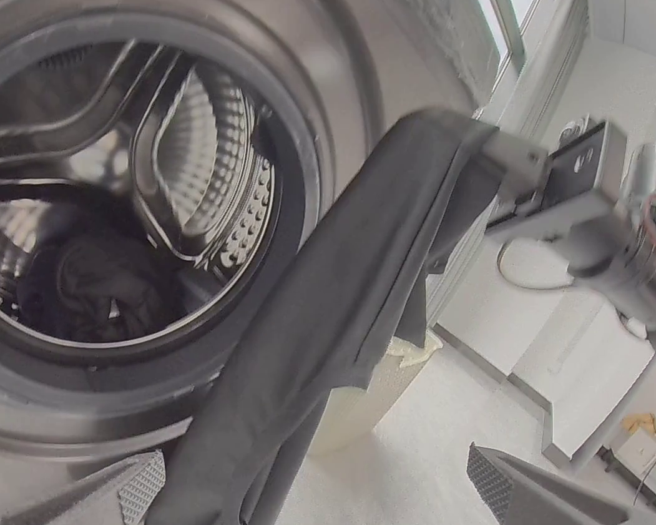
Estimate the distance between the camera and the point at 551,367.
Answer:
212.8cm
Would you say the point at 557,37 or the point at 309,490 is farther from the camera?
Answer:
The point at 557,37
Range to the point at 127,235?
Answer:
41.1cm
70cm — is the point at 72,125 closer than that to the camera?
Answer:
Yep
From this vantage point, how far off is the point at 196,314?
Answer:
35.3cm
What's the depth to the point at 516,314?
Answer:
217.1cm
